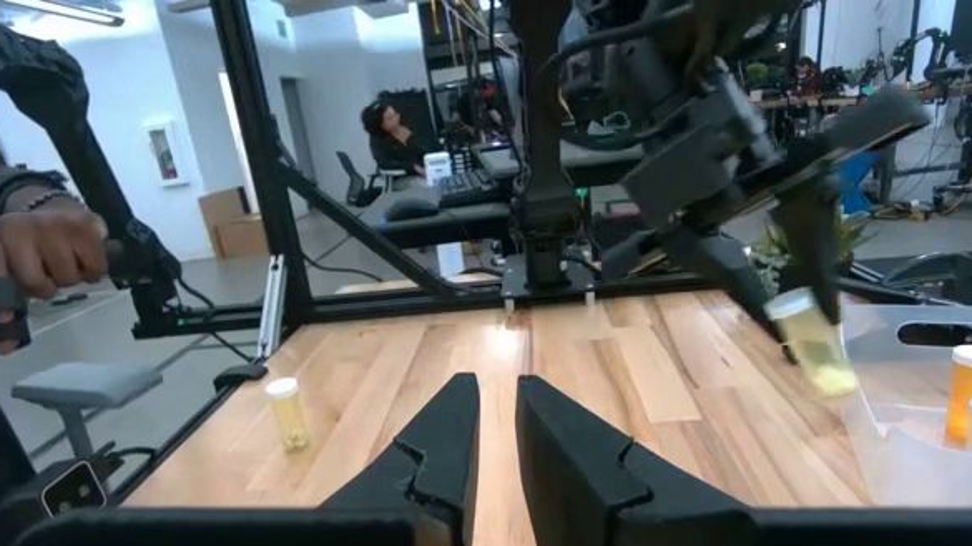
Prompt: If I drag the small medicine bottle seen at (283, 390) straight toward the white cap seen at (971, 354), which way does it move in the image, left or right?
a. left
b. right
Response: b.

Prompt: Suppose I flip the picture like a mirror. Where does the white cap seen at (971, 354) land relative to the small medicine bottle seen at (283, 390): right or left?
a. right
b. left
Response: b.

